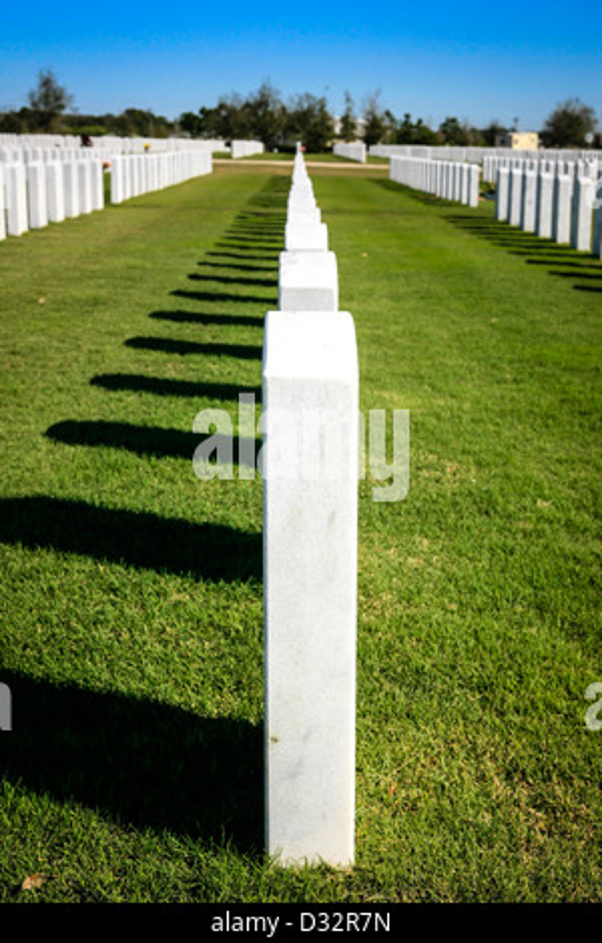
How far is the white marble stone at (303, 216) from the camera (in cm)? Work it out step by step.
Opposite edges: (286, 215), (321, 215)
Physical size ≈ 22.6 cm
Size in pixels = 321 − 286 = 35 px
Focal length ≈ 960 px
Depth = focal length × physical size / size in pixels = 960 × 22.6 / 35 = 619.9 cm
